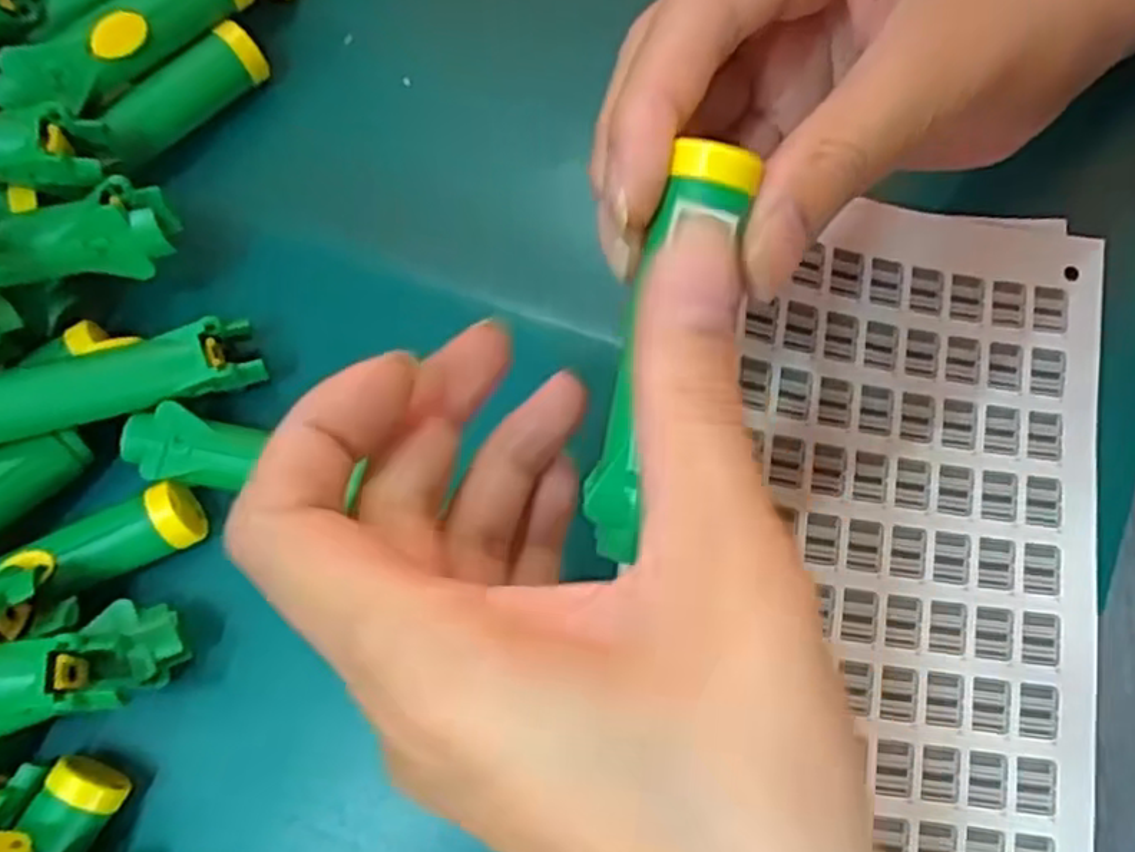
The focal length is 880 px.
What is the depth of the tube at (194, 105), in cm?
27.1
